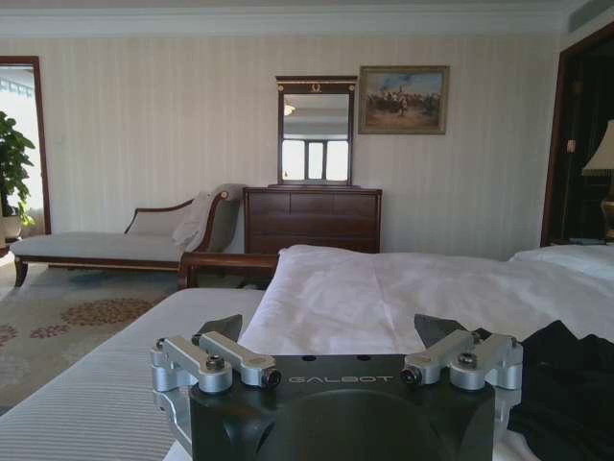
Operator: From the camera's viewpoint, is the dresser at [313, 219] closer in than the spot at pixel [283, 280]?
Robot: No.
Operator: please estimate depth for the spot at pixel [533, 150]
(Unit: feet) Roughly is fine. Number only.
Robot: 11
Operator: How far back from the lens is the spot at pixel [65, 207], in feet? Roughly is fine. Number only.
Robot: 12
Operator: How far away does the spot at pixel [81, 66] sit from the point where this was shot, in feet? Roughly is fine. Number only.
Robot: 12
